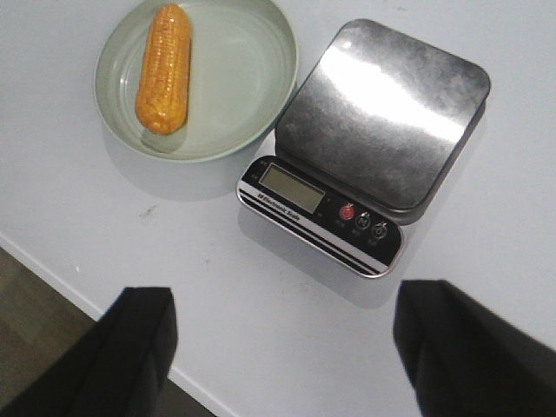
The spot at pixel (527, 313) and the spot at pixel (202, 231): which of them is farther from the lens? The spot at pixel (202, 231).
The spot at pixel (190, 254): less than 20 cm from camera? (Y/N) N
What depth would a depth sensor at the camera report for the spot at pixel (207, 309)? I'd estimate 36.0 cm.
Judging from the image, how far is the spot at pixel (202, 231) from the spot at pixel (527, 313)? Best guess: 26.7 cm.
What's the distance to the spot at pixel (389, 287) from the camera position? Looks like 34.4 cm.
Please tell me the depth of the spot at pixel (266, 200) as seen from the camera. Its depth is about 35.8 cm.
